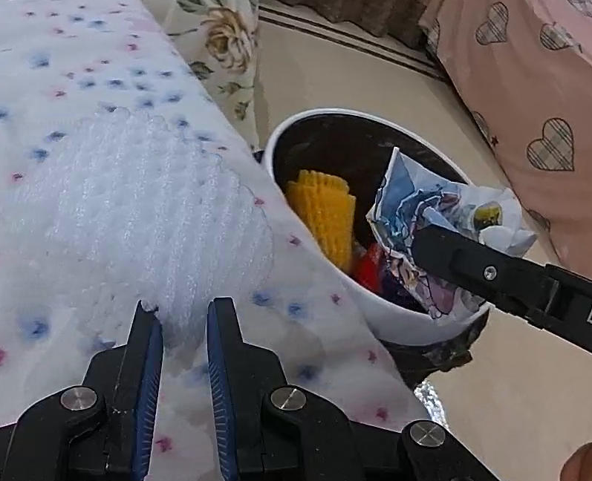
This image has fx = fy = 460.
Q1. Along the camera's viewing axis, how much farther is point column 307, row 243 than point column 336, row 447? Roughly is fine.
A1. 16 cm

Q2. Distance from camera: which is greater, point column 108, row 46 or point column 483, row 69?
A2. point column 483, row 69

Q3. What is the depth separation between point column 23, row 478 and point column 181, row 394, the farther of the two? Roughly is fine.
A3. 10 cm

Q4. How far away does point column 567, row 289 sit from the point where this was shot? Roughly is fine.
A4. 12 cm

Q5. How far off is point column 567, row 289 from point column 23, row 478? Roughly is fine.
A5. 14 cm

